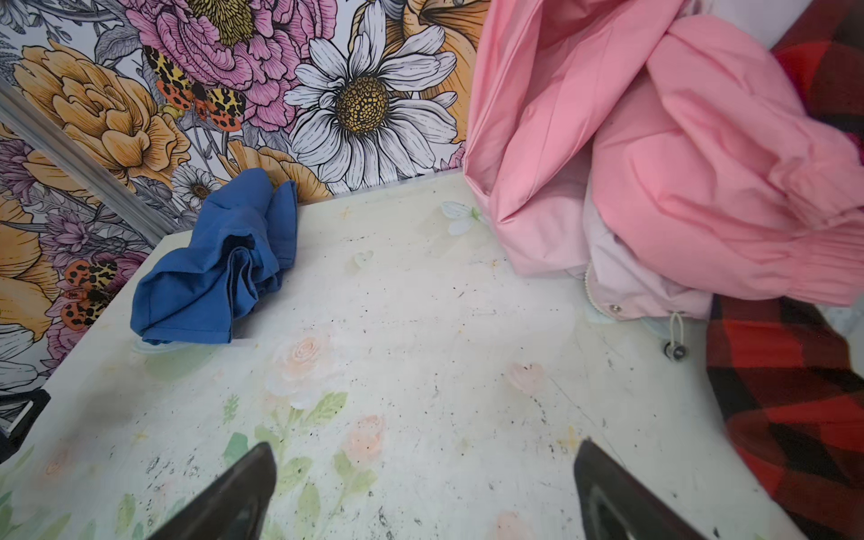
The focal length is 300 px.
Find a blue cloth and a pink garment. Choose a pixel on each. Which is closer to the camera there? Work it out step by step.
Blue cloth: at (202, 287), depth ≈ 44.3 cm
Pink garment: at (727, 182), depth ≈ 19.8 cm
Compare the depths: 19.8 < 44.3
Closer to the camera: pink garment
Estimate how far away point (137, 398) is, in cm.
44.9
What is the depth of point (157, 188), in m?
0.699
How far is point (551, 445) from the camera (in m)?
0.267
